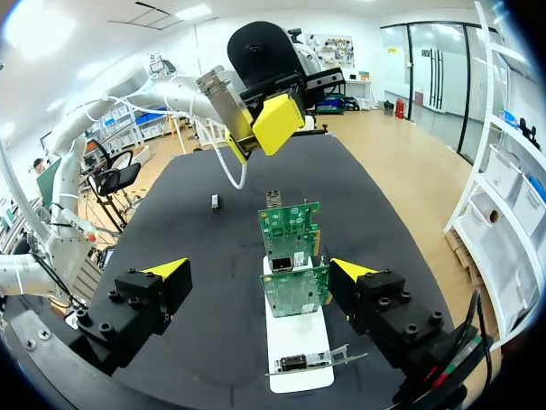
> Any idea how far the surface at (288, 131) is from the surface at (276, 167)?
distance from the surface at (288, 131) to the surface at (276, 167) is roughly 44.3 cm
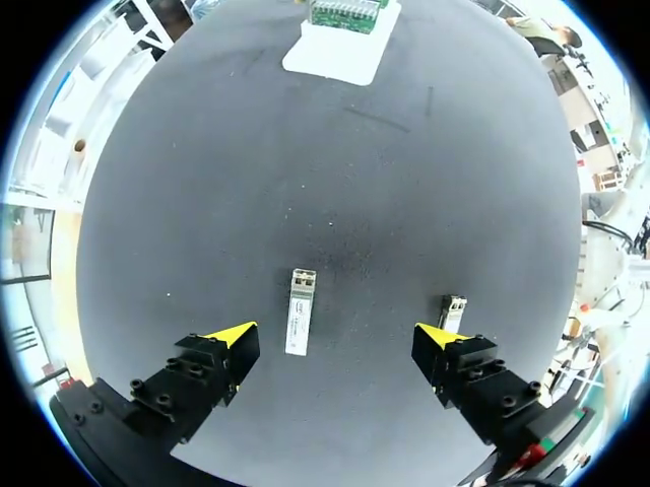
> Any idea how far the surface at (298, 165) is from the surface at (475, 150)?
distance from the surface at (298, 165) to the surface at (475, 150) is roughly 15.5 cm
